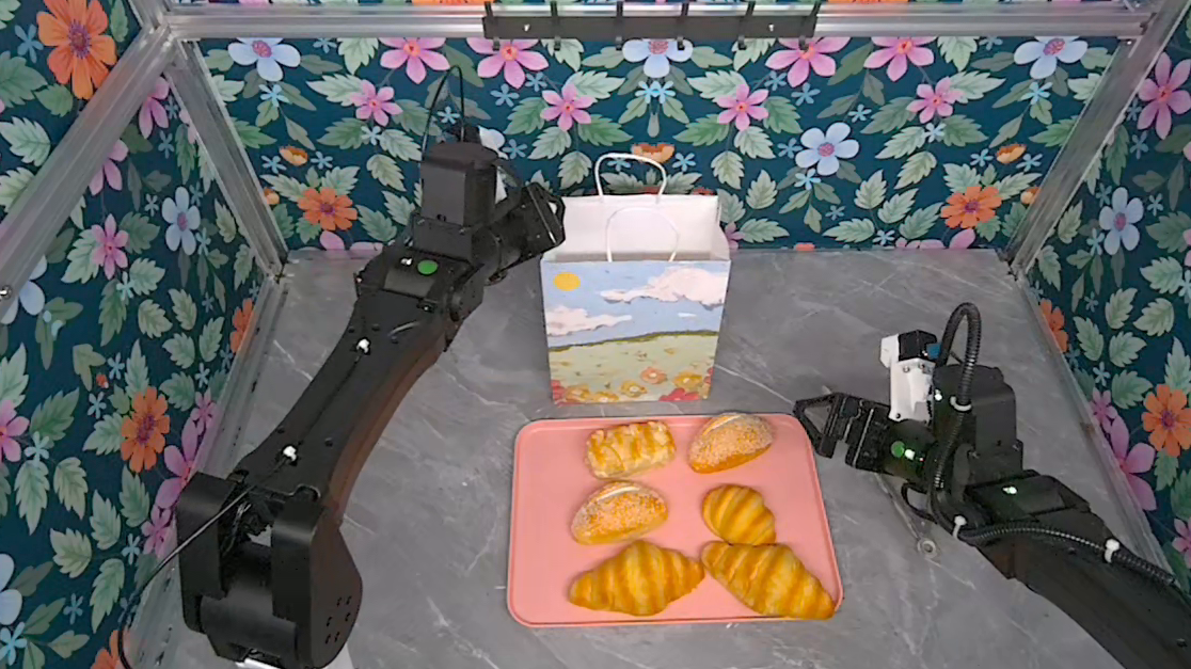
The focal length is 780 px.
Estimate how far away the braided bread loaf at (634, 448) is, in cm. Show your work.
Edge pixels: (586, 455), (681, 441)
Real span ≈ 12.0 cm
Span in pixels = √((681 − 586)² + (455 − 441)²) = 96 px
Distance = focal length × real span / span in pixels = 780 × 12.0 / 96 = 97.5 cm
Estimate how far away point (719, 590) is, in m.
0.895
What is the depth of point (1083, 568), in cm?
54.7
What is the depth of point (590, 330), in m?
0.944
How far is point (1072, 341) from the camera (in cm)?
115.0
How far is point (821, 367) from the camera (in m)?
1.099
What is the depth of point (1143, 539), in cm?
98.7
